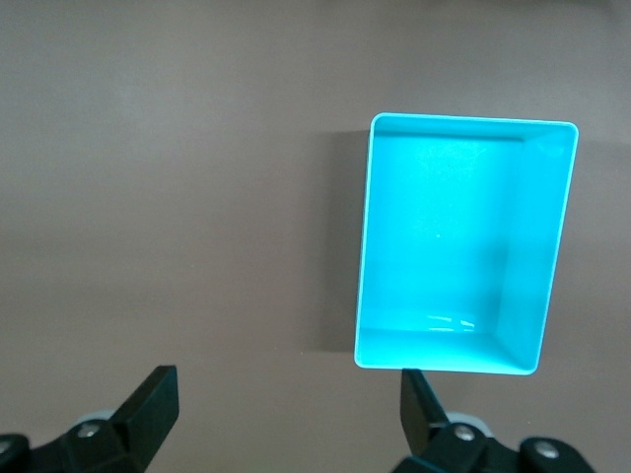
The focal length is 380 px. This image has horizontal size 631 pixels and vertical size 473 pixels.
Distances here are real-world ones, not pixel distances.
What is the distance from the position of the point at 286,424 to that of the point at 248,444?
75 millimetres

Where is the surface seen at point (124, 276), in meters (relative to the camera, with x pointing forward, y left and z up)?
(0.585, 0.298, -0.059)

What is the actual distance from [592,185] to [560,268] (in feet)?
0.422

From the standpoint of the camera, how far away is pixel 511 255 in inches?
22.14

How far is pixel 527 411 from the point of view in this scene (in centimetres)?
61.8

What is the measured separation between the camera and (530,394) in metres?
0.612

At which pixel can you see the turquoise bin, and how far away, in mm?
(367, 247), 569 mm

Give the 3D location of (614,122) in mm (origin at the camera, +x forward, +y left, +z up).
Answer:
(534, -419, 163)

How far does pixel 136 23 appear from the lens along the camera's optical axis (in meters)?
0.519

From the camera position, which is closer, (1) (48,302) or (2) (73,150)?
(2) (73,150)

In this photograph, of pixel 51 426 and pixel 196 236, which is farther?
pixel 51 426

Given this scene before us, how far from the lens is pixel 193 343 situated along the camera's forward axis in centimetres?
60.4

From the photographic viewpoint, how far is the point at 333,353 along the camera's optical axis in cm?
60.4

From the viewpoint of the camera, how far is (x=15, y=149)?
552mm

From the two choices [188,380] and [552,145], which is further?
[188,380]

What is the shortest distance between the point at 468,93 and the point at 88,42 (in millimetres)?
534

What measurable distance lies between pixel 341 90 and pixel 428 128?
0.131m

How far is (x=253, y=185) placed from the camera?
55.8 cm
